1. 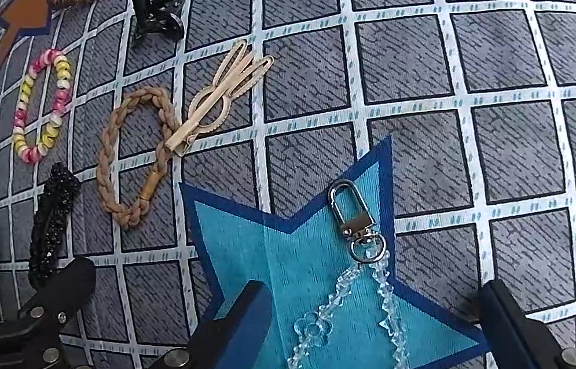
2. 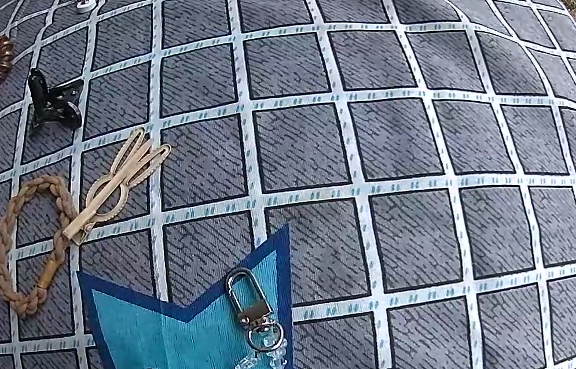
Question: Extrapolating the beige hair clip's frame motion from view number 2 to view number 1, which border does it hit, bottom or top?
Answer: Top

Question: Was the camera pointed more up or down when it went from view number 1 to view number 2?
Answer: Up

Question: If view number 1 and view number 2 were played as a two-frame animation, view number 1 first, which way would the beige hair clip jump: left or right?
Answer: Left

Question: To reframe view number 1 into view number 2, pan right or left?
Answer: Right

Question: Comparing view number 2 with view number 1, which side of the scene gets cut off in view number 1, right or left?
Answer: Right

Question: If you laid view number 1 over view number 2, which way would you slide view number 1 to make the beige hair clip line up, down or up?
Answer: Down

